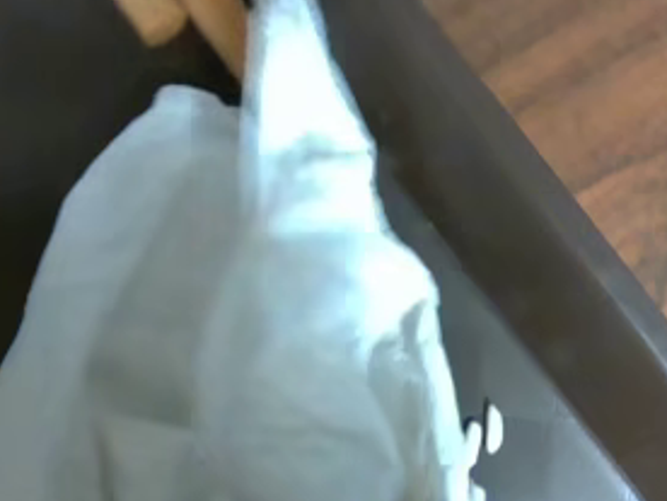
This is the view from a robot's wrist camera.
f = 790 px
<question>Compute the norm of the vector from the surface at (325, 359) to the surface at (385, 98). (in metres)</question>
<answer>0.042 m</answer>
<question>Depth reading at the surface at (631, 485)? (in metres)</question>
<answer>0.115 m</answer>
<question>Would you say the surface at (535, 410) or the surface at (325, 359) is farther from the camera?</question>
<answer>the surface at (535, 410)</answer>
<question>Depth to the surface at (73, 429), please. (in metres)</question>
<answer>0.101 m</answer>
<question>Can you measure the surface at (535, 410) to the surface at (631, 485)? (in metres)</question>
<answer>0.018 m</answer>
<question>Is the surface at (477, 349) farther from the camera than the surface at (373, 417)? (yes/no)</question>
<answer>yes</answer>
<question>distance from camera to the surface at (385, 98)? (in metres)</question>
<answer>0.113 m</answer>
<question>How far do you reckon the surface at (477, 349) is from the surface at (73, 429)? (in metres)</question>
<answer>0.058 m</answer>
